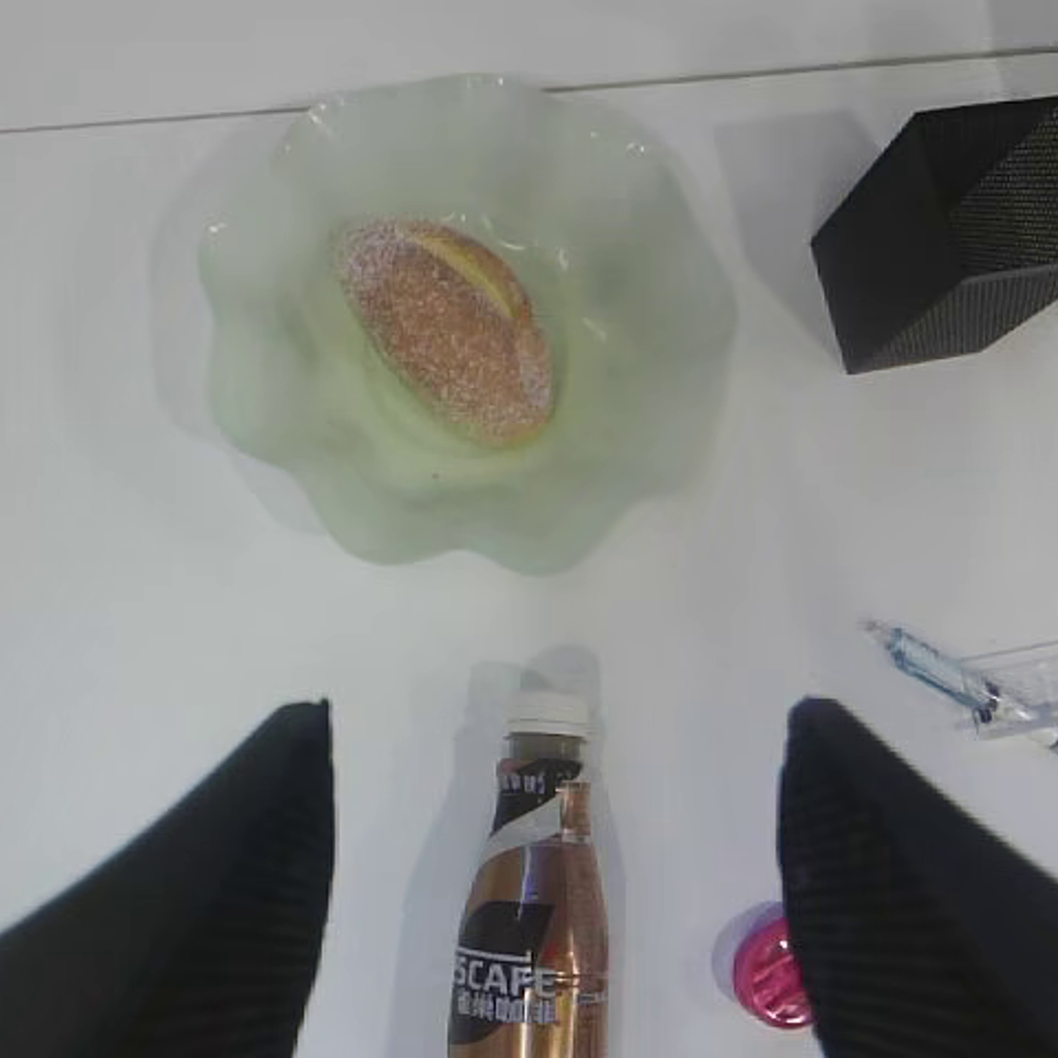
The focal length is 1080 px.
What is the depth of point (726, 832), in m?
0.458
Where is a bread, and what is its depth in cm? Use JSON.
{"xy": [441, 307], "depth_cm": 42.6}
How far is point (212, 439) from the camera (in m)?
0.466
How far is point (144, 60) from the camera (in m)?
0.502
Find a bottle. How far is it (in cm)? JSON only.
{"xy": [530, 957], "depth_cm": 38.3}
